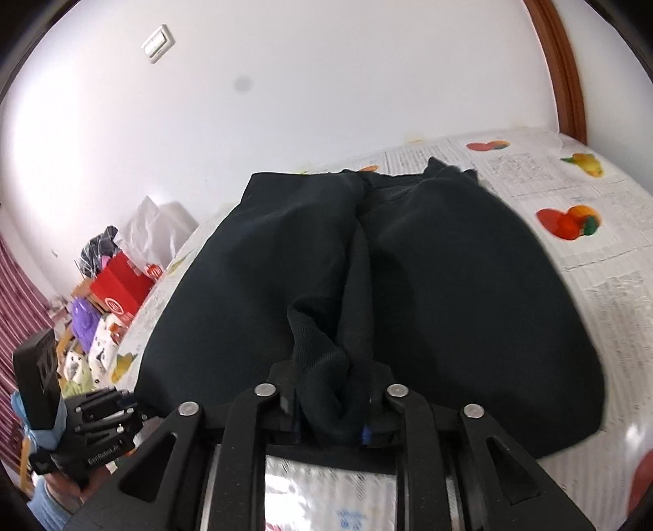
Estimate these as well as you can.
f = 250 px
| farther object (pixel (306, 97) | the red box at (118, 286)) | the red box at (118, 286) |
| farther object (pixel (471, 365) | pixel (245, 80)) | pixel (245, 80) |
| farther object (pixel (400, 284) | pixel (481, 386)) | pixel (400, 284) |
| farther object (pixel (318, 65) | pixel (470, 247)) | pixel (318, 65) |
